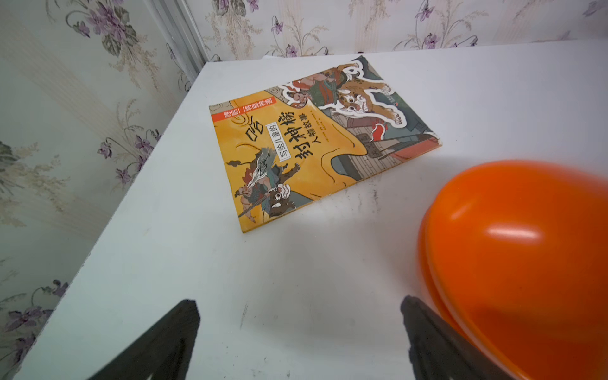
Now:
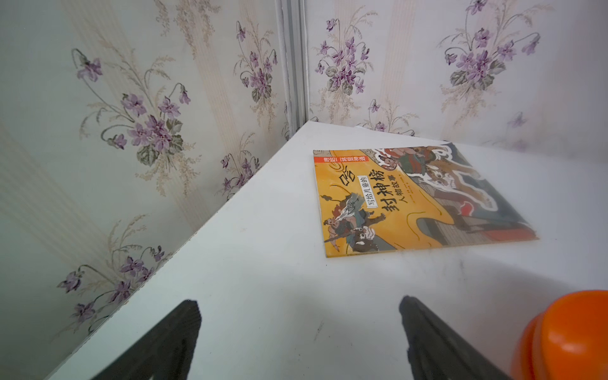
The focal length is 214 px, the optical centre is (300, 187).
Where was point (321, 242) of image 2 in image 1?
[235, 218]
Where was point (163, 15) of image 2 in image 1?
out of view
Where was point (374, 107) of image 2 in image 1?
[277, 27]
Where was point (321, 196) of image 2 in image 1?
[227, 163]
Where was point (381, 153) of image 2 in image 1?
[289, 88]
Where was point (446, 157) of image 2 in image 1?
[358, 74]
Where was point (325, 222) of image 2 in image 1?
[236, 194]
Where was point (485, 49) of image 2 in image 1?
out of view
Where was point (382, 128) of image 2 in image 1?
[293, 52]
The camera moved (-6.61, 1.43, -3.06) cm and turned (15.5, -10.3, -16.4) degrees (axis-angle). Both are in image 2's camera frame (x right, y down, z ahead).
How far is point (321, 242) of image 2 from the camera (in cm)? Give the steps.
In image 1: (235, 218)
Lens distortion: small
Corrected for the turn = (235, 218) rotated by (-15.5, 10.3, 16.4) degrees = (258, 262)
Shift in x = 258 − 321 = -63 px
Pixels from centre = 258 − 300 = -42 px
Depth = (focal length × move right − pixels from centre × move ahead) ÷ shift = (214 × (-6.61) − (-42) × (-3.06)) ÷ (-63) = (-1414.54 − 128.52) ÷ (-63) = -1543.06 ÷ (-63) = 24.5 cm
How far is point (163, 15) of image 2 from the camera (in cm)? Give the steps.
In image 1: out of view, so can't triangulate
Depth ≈ 24.5 cm
